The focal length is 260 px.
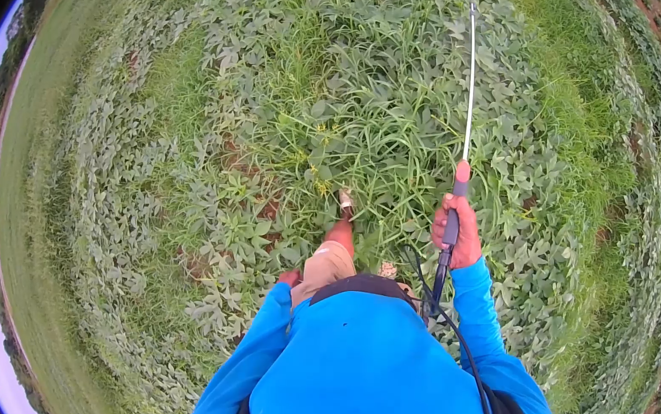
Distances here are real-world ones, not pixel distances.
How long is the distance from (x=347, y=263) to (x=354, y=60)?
86.0 centimetres

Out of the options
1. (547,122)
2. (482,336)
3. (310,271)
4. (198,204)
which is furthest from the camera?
(198,204)

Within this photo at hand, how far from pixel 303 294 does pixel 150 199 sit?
4.591 ft

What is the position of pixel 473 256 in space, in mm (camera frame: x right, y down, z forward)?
(218, 75, 351)

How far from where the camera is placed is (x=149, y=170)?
141.0cm

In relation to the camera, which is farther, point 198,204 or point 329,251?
point 198,204

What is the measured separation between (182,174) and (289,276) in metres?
1.02

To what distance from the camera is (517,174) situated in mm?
908

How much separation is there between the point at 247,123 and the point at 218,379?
1.10 m

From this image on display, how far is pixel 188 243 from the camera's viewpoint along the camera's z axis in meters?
1.25

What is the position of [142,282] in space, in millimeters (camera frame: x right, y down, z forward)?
(-1340, 502, 1421)

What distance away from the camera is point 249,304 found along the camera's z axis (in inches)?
46.05

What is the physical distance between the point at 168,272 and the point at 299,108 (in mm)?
1236

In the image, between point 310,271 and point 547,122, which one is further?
point 547,122

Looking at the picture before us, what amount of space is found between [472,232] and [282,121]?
38.80 inches

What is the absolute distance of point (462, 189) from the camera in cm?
36.5

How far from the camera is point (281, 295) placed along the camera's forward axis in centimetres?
63.5

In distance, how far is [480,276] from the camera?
352 mm

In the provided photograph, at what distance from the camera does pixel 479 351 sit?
0.33 m

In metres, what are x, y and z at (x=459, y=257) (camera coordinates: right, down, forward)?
(0.202, 0.078, 0.368)

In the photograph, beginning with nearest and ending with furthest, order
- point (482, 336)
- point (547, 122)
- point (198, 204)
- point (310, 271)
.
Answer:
point (482, 336)
point (310, 271)
point (547, 122)
point (198, 204)

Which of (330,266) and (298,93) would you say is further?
(298,93)

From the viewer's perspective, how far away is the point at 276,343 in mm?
437
